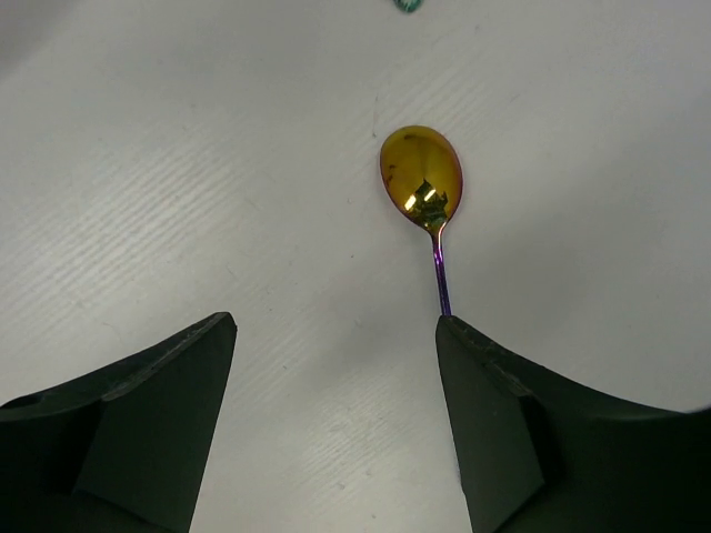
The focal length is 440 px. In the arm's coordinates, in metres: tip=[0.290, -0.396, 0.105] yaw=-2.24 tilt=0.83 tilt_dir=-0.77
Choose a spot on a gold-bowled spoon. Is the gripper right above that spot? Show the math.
Gold-bowled spoon: pixel (420, 178)
Where the gripper would land: (324, 296)
Gap right in the image: about 0.045 m
Gap up in the image: about 0.059 m
Image right, in the arm's axes = (cos(yaw), sin(yaw)) = (cos(-2.24), sin(-2.24)) = (-0.620, -0.784)
Image up, in the arm's axes = (-sin(yaw), cos(yaw)) = (0.784, -0.620)
Move = gap right * image right + gap up * image up = 0.045 * (-0.620, -0.784) + 0.059 * (0.784, -0.620) = (0.018, -0.072) m
Target = tip + move = (0.290, -0.396) + (0.018, -0.072) = (0.308, -0.468) m
Length of the move = sqrt(0.018^2 + (-0.072)^2) = 0.074 m
Lined up (within 0.02 m)? 0.074 >= 0.02, so no
